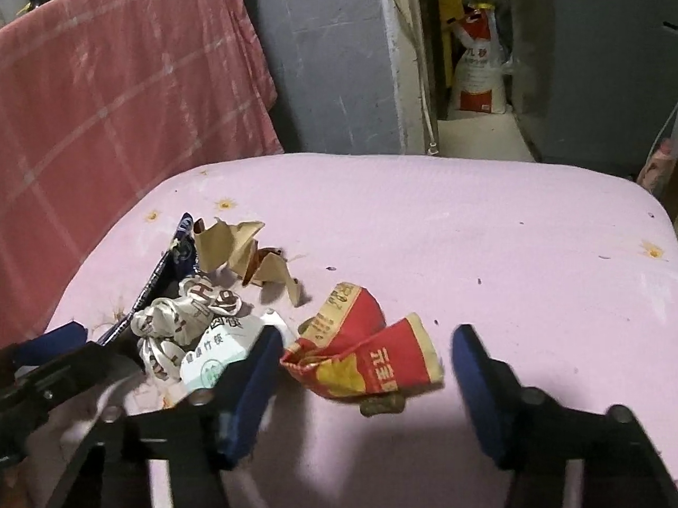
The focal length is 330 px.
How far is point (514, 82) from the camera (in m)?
1.11
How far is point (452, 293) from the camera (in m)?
0.14
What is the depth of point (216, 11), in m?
0.33
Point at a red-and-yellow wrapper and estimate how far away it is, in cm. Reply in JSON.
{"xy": [347, 352], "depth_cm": 9.8}
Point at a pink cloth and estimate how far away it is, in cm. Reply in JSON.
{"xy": [138, 78], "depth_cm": 25.2}
